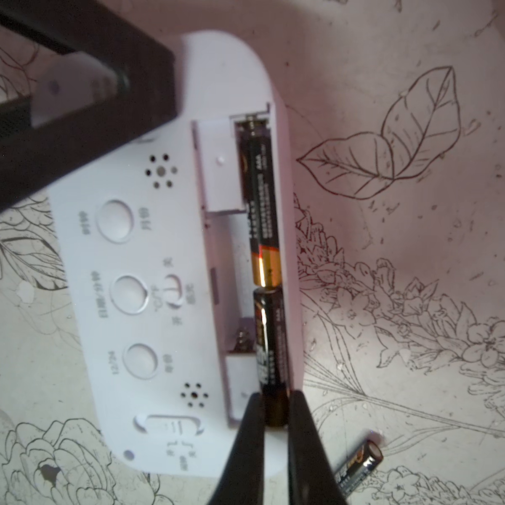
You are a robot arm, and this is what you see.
> How far ahead of the fingertips, in the direction they point, is the loose battery near (357, 465)? Report lengths in inches. Number only.
0.7
> Is the loose battery near (357, 465) further left than the gripper is?
Nope
> Please state the horizontal and vertical adjustment that aligns the gripper's axis with the alarm near (141, 262). Report lengths in inches. Number only. Use signs: + is right and up.
(-1.7, 1.7)
> Determine the left-right offset of the seated battery near (262, 198) from the fingertips. Report lengths in inches. Number only. Positive means right.
-0.2
> What forward advance puts the fingertips level with the seated battery near (262, 198)? Report lengths in inches. Number only.
0.8
> offset fingertips→the held battery near (272, 349), gripper frame, all three axes
Report lengths in inches. Number only. Use signs: + is right and up and forward.
(-0.1, 0.7, 0.3)
> In the tool frame, what's the up-or-down component of the offset to the seated battery near (262, 198) from the tool axis? Report lengths in inches. Number only. Positive means up.
2.4
